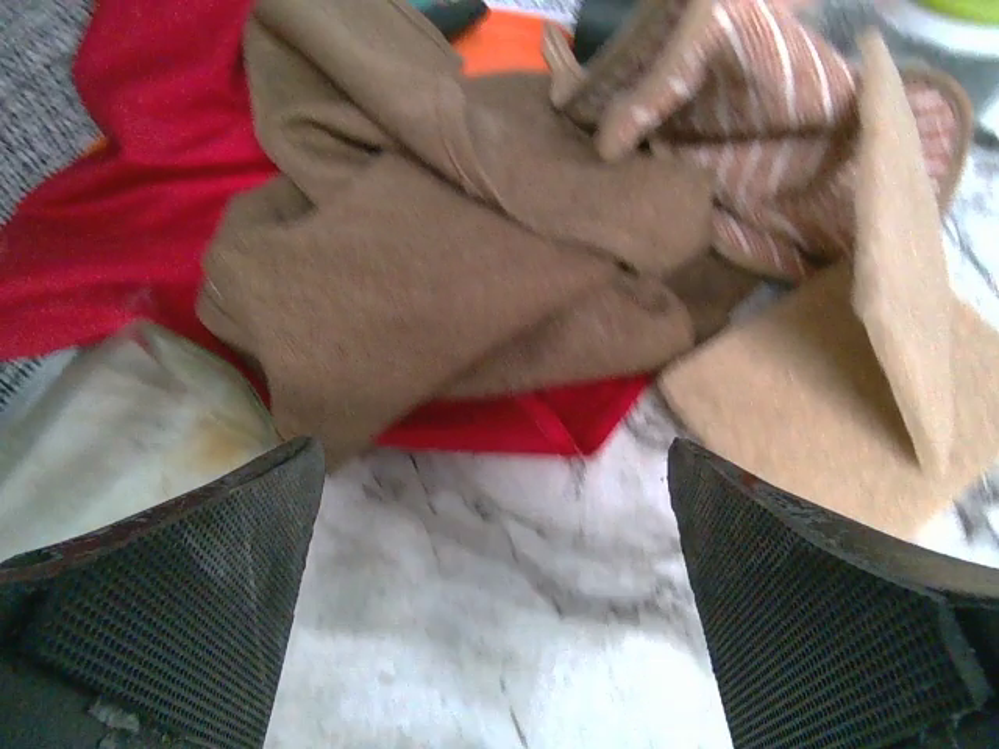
Moving forward 0.2 m along where it's aimed, does the hand stay short of the brown cloth at (445, 242)?
[A] Yes
[B] No
B
Lateral offset, tool tip to the brown cloth at (445, 242), in m?
left 0.012 m
